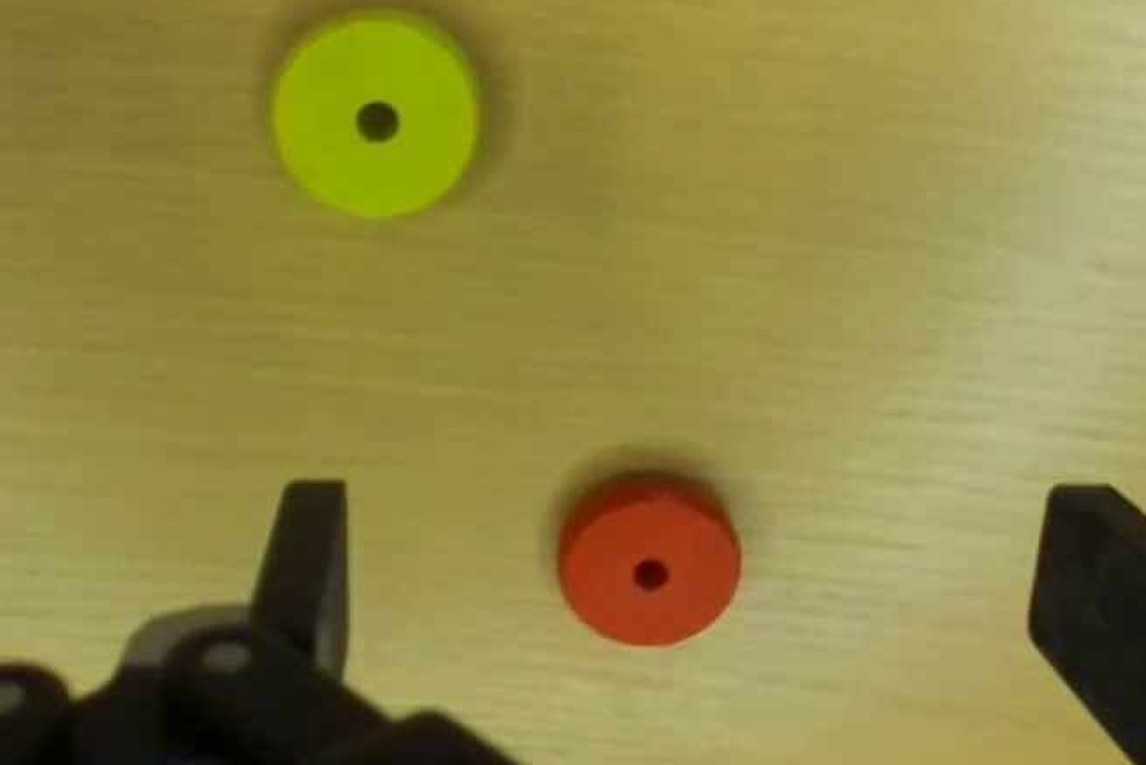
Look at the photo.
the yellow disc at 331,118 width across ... 3.7 cm
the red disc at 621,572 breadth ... 3.7 cm
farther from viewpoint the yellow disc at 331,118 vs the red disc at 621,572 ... The red disc
